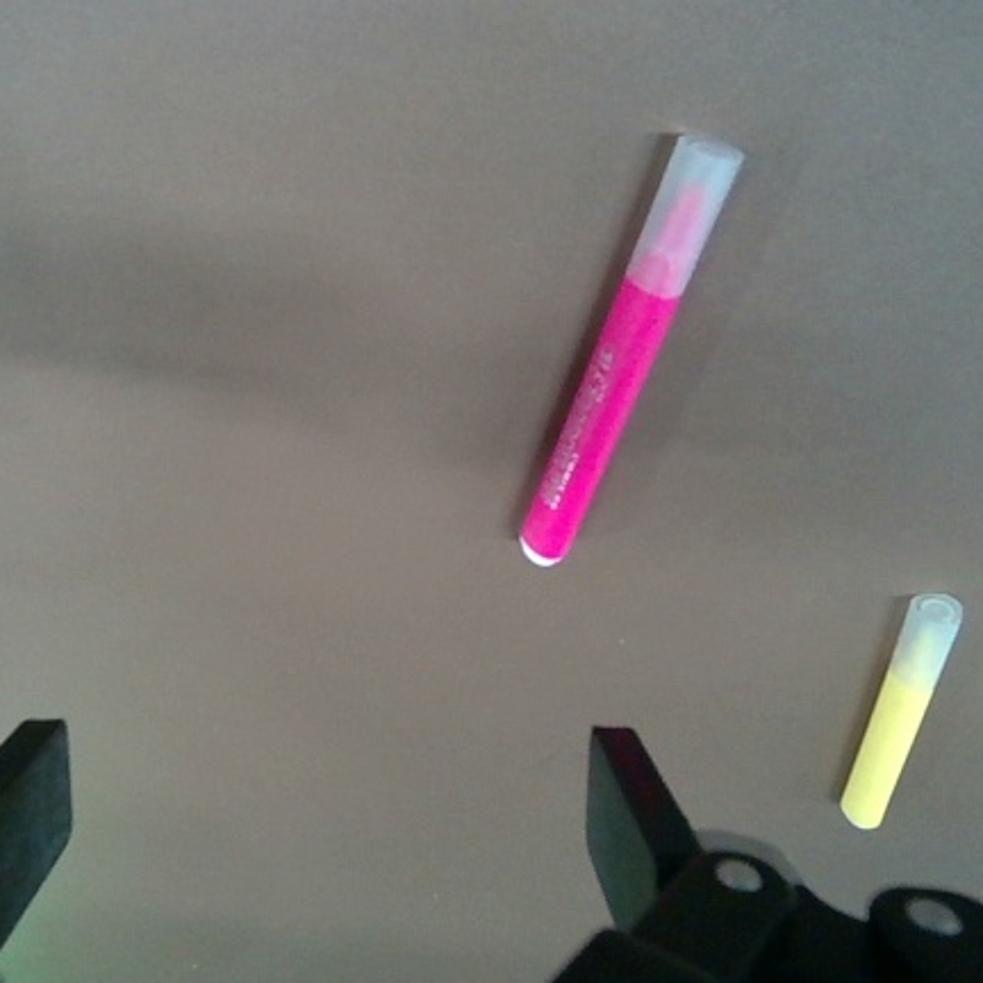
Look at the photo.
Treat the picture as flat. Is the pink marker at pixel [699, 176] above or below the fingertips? In the picture, the pink marker at pixel [699, 176] is above the fingertips.
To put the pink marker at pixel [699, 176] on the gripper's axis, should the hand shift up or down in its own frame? You'd move up.
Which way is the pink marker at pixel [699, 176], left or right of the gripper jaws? For the pink marker at pixel [699, 176], it's right.
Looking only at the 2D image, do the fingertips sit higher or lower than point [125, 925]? The fingertips are higher in the 2D image.
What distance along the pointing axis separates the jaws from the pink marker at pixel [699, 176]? The pink marker at pixel [699, 176]: 51 millimeters.
